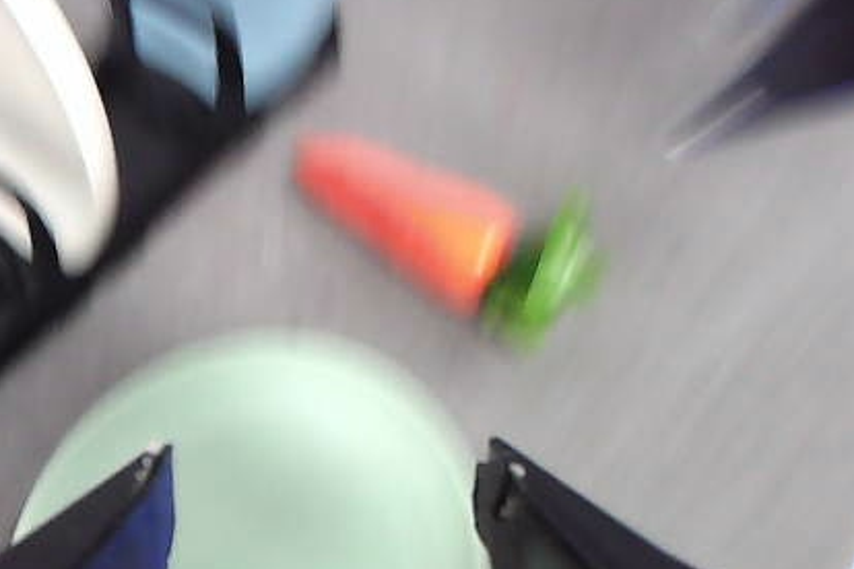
1. Is the carrot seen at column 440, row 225 positioned on the left of my jaws?
(a) No (b) Yes
(a)
2. moving the gripper 50 centimeters forward: do the fingertips end up short of the carrot?
(a) No (b) Yes
(a)
